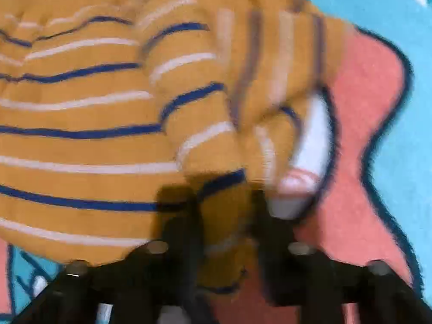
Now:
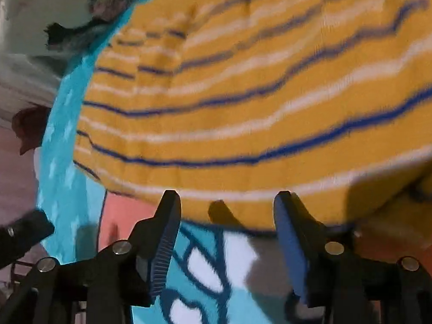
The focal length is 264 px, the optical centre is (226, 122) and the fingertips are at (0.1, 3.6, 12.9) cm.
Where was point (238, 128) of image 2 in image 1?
[69, 167]
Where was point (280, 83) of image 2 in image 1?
[116, 128]
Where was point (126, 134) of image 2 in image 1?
out of view
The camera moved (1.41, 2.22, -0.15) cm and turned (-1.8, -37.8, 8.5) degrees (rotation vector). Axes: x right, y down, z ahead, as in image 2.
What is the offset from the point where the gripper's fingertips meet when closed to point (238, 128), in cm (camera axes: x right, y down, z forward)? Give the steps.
Match in image 1: (69, 167)
Lens distortion: too large to triangulate
Estimated depth ≈ 18.9 cm
Right of the camera = (x - centre x) × depth / focal length = (238 - 226) × 18.9 / 264 = 0.9 cm
Down from the camera = (y - centre y) × depth / focal length = (128 - 122) × 18.9 / 264 = 0.4 cm
From the fingertips = (right, down, depth) - fingertips = (0.9, 0.4, 18.9) - (0.1, 3.6, 12.9) = (0.8, -3.2, 6.0) cm
Between the fingers? no
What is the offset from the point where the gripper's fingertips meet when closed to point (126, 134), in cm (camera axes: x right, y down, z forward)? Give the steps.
Match in image 1: out of view, so can't triangulate
Estimated depth ≈ 27.3 cm
Right of the camera ≈ -10.9 cm
Down from the camera ≈ 1.3 cm
From the fingertips = (right, down, depth) - fingertips = (-10.9, 1.3, 27.3) - (0.1, 3.6, 12.9) = (-11.0, -2.3, 14.4) cm
Between the fingers? no
